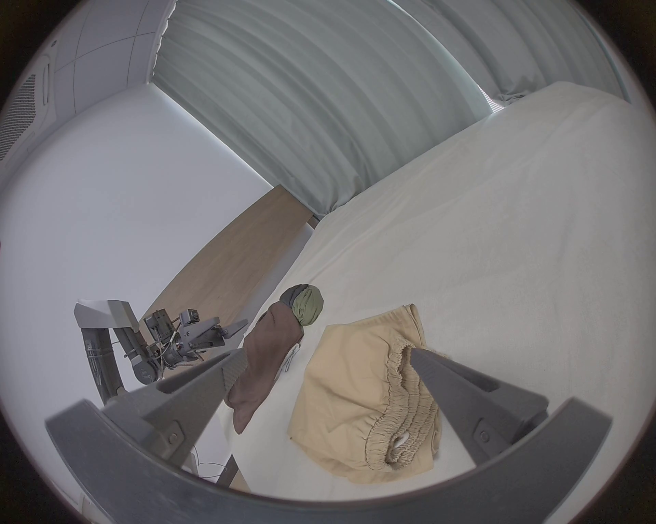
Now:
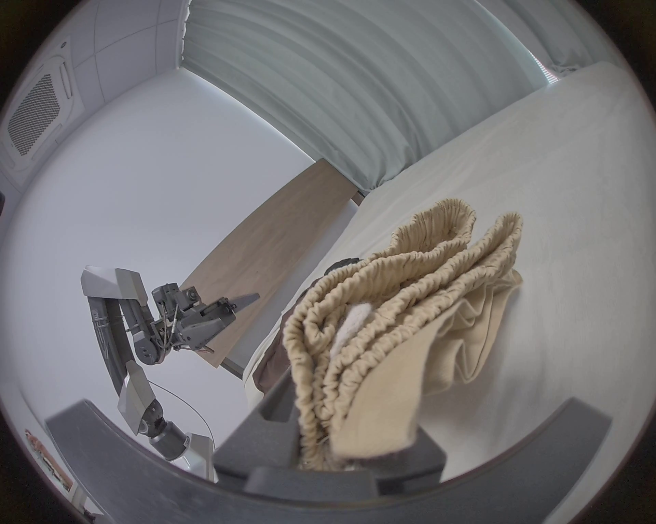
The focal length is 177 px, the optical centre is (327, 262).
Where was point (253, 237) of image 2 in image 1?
[214, 264]
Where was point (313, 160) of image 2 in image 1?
[271, 185]
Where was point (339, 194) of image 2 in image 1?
[294, 220]
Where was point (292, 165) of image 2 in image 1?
[251, 190]
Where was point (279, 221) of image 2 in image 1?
[239, 247]
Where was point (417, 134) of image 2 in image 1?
[365, 165]
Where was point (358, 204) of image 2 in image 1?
[313, 227]
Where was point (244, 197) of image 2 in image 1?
[204, 223]
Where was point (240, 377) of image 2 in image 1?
hidden
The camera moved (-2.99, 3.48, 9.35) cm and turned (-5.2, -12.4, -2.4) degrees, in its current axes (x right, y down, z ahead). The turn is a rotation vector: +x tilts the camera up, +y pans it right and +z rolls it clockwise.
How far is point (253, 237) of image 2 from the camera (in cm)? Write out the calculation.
In image 1: (214, 264)
Lens distortion: too large to triangulate
Depth ~ 93.0 cm
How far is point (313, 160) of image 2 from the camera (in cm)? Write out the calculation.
In image 1: (271, 185)
Lens distortion: too large to triangulate
Depth ~ 131.3 cm
